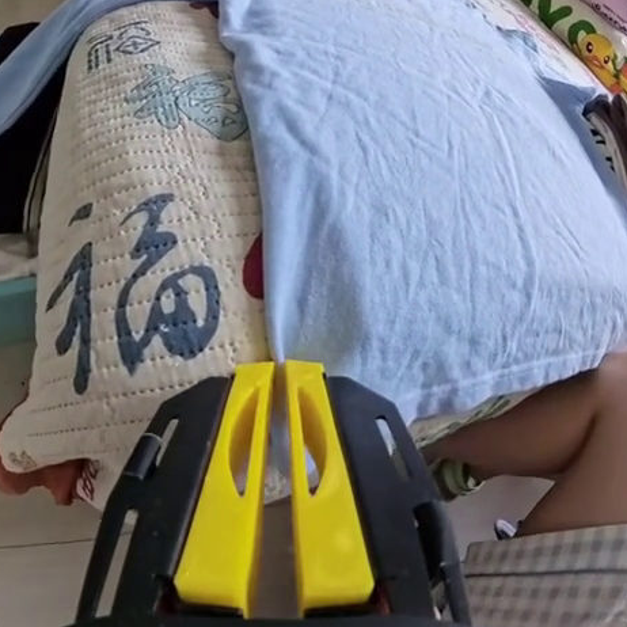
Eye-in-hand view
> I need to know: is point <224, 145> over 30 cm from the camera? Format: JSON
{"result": false}
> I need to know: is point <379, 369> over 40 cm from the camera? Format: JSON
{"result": false}
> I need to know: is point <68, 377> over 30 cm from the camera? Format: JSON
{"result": false}
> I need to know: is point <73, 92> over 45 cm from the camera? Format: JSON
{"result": false}
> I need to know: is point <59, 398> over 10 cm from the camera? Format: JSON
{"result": true}
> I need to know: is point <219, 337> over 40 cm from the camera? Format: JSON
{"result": false}
